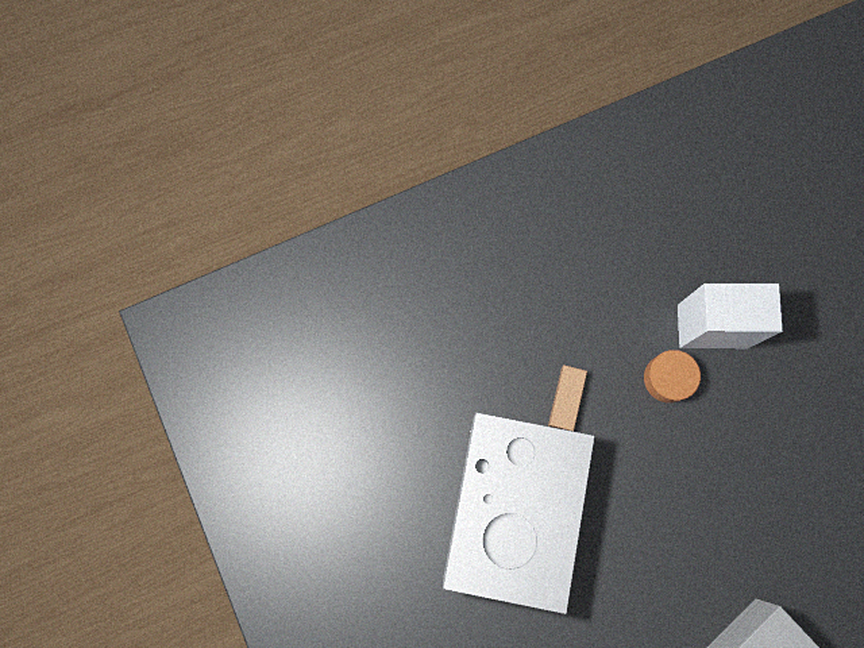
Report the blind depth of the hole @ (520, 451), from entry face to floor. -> 10 millimeters
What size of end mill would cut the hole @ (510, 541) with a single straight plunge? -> 46 millimeters
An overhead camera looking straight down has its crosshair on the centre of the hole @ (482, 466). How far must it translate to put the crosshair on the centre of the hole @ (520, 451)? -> 35 millimeters
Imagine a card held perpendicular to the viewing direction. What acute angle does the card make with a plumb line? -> 79°
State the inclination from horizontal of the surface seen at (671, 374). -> 0°
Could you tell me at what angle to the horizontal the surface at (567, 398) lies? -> 0°
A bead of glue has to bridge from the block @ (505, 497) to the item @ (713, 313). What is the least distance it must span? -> 127 millimeters
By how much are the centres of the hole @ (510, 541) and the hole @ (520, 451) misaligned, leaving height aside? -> 75 millimeters
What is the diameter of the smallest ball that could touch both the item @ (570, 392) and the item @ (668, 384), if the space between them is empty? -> 55 millimeters
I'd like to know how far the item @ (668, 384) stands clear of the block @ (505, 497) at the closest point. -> 77 millimeters
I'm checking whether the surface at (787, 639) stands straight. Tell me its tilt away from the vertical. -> 90°
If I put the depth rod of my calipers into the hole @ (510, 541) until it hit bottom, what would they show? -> 11 millimeters
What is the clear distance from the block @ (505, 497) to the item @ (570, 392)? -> 5 millimeters
